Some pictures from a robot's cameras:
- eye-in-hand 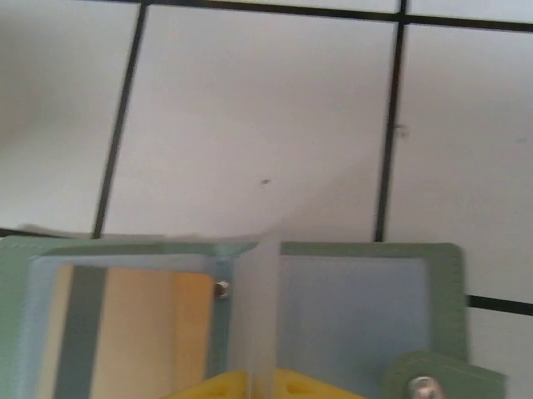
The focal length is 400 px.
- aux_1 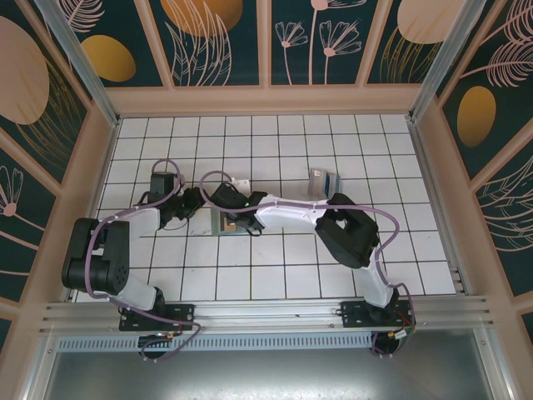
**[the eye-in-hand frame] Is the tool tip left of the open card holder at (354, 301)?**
Yes

